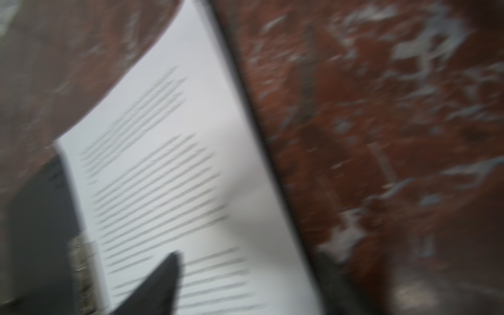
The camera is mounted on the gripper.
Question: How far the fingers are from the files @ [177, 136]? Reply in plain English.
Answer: 93 mm in a straight line.

